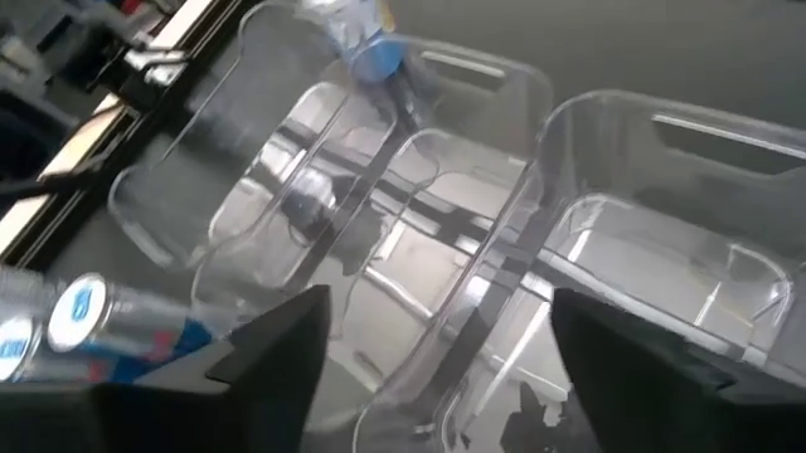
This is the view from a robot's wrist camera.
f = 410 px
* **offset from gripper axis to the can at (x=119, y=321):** Left: 9 inches, then down: 4 inches.
